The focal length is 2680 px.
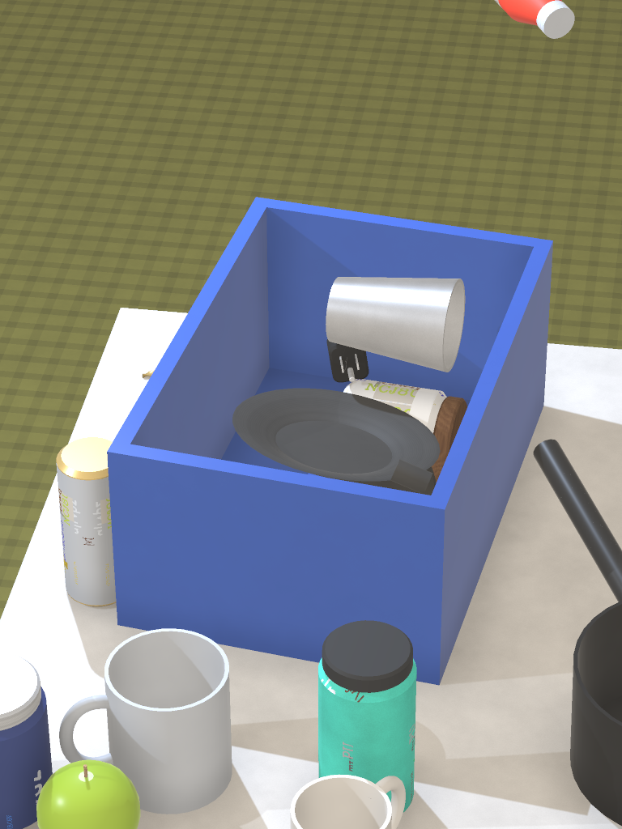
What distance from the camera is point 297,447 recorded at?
6.935 feet

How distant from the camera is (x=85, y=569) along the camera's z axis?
6.884 feet

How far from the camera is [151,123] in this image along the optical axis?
13.172 feet

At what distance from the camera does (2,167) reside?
3913 millimetres

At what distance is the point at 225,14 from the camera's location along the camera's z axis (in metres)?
4.30

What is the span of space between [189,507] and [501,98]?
2.16 m

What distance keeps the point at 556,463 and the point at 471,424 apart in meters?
0.09

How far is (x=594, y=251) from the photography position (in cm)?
372.0

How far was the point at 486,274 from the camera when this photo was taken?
2.27m

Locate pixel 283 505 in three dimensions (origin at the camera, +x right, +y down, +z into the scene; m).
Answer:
(-0.020, 0.068, 1.988)

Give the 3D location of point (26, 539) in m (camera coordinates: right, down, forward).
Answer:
(-0.340, 0.150, 3.207)

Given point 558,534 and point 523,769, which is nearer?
point 523,769

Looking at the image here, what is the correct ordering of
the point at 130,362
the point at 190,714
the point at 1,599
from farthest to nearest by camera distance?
the point at 1,599 → the point at 130,362 → the point at 190,714

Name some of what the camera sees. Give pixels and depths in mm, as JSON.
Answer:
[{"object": "cap", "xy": [411, 476], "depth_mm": 2046}, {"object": "mug", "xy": [164, 741], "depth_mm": 1894}]

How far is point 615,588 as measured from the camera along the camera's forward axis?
6.554 feet

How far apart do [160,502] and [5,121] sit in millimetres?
2092

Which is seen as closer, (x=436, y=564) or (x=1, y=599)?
(x=436, y=564)

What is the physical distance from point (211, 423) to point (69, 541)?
197 millimetres
